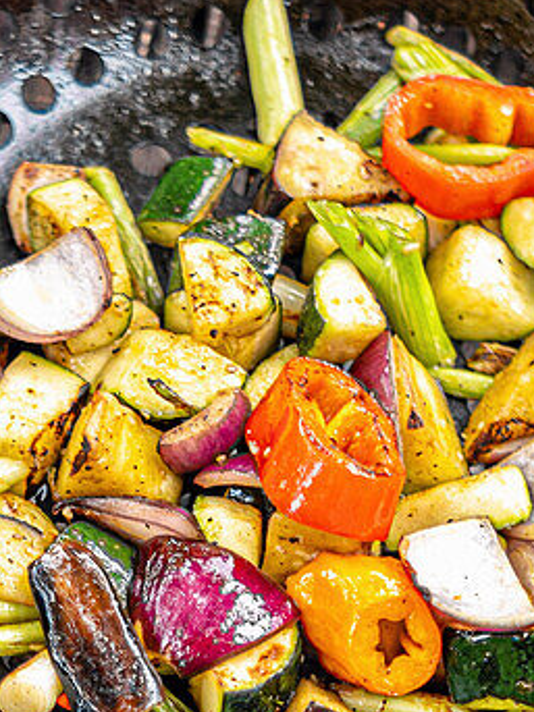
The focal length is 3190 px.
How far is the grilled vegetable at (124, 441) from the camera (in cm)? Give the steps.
Edges: (49, 479), (182, 478)
True span: about 3.8 cm
Apparent span = sqrt((182 - 49)^2 + (479 - 478)^2) = 133 px
Distance = focal length * true span / apparent span = 3190 * 3.8 / 133 = 91.1 cm
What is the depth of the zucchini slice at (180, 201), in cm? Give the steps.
Edges: (211, 155), (157, 243)
True span: about 3.0 cm
Apparent span = sqrt((211 - 157)^2 + (243 - 155)^2) = 103 px
Distance = focal length * true span / apparent span = 3190 * 3.0 / 103 = 92.9 cm
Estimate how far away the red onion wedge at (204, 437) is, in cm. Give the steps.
Edges: (166, 463), (249, 403)
True span: about 2.9 cm
Apparent span = sqrt((249 - 166)^2 + (463 - 403)^2) = 102 px
Distance = focal length * true span / apparent span = 3190 * 2.9 / 102 = 90.7 cm
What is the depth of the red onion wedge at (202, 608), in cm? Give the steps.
Edges: (145, 650), (274, 583)
True span: about 4.0 cm
Apparent span = sqrt((274 - 145)^2 + (650 - 583)^2) = 145 px
Distance = focal length * true span / apparent span = 3190 * 4.0 / 145 = 88.0 cm
